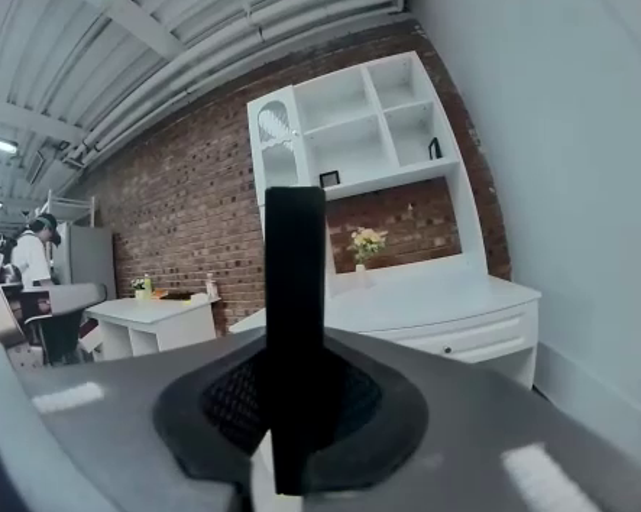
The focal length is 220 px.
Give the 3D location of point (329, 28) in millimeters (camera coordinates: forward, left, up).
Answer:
(1047, -111, 1583)

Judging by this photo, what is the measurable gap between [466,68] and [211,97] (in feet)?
6.356

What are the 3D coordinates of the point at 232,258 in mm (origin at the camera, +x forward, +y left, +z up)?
(1473, 618, -28)

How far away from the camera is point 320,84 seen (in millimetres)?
964

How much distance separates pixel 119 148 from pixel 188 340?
8.232 ft

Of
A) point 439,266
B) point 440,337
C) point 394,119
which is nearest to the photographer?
point 440,337

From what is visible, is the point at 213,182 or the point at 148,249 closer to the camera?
the point at 213,182

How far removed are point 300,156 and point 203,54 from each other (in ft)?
4.164

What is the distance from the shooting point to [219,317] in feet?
5.040

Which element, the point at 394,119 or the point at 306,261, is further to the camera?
the point at 394,119

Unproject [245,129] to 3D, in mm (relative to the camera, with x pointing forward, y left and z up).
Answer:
(1386, 553, 933)

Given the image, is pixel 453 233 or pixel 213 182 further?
pixel 213 182

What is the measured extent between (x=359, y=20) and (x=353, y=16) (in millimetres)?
122

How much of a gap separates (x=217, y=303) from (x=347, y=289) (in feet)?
3.252

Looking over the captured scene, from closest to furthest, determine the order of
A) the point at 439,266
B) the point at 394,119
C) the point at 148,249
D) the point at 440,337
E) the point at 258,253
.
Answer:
1. the point at 440,337
2. the point at 394,119
3. the point at 439,266
4. the point at 258,253
5. the point at 148,249

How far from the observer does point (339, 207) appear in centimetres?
127.3

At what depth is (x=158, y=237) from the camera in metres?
1.651

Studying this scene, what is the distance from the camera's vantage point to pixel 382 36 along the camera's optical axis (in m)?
1.104

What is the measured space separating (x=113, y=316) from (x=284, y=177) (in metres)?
1.372

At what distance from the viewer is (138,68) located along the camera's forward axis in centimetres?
115.5

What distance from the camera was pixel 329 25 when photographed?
3.361ft

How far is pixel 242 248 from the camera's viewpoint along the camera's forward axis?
1448mm

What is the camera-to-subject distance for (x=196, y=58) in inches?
42.44
